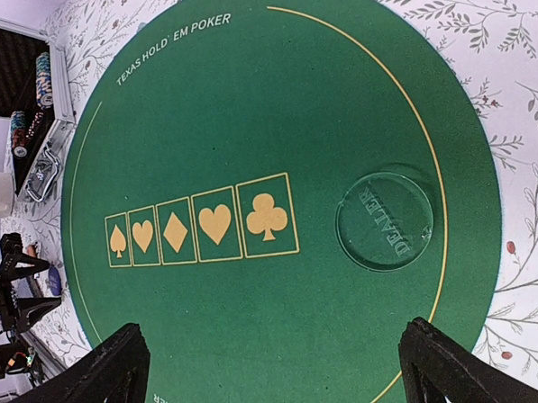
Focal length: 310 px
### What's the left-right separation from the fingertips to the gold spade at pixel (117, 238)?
left by 16.2 cm

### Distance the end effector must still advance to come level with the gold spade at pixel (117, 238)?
roughly 18.2 cm

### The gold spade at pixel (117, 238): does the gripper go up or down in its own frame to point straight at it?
down

